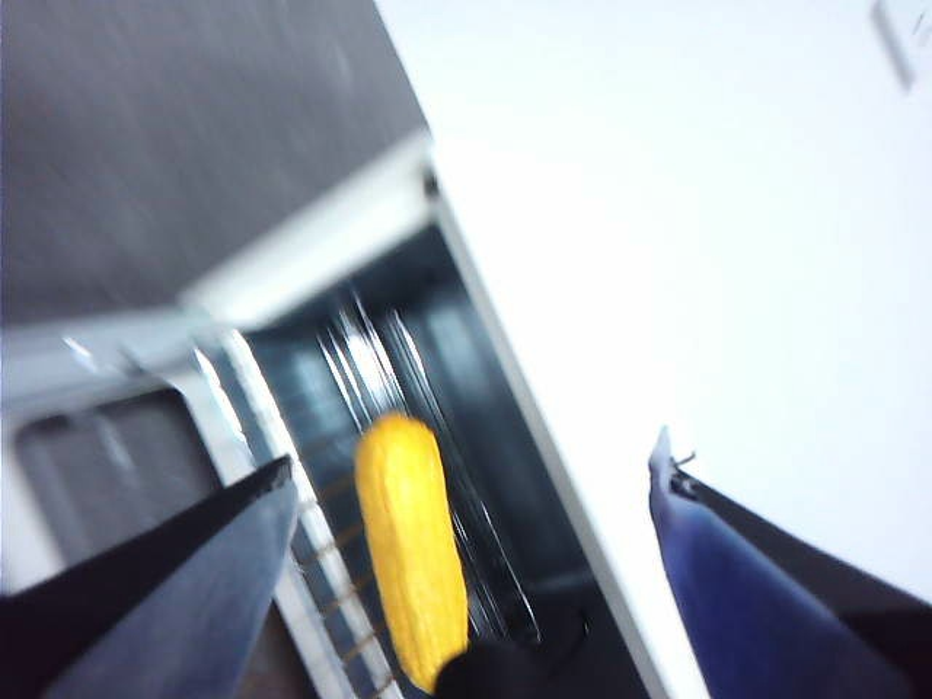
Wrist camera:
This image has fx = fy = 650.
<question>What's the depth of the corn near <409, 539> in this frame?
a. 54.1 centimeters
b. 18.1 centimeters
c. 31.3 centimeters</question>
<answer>c</answer>
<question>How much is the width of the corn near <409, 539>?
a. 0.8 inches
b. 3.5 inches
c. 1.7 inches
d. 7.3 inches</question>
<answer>c</answer>
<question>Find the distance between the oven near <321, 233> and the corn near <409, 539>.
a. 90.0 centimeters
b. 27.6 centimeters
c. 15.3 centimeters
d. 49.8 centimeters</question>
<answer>c</answer>
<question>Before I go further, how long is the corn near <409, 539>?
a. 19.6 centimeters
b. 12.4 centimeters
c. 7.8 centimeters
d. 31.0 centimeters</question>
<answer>b</answer>
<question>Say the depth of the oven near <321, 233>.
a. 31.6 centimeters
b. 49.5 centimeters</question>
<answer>a</answer>
